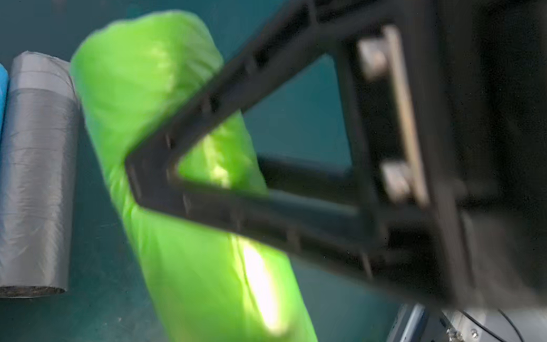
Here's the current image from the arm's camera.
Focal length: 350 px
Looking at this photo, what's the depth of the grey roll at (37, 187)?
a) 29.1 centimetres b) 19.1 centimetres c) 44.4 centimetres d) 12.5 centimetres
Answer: b
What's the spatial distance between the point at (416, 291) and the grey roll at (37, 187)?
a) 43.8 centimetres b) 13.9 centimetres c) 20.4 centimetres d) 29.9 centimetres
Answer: c
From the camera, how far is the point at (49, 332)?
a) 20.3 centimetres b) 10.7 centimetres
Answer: a
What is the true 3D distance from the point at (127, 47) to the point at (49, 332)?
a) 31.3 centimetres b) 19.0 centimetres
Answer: b
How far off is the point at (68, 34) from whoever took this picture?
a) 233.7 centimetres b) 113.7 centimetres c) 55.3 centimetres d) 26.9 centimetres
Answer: d
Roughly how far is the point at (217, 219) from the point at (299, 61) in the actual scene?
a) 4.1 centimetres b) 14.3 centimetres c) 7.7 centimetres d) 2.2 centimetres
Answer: a
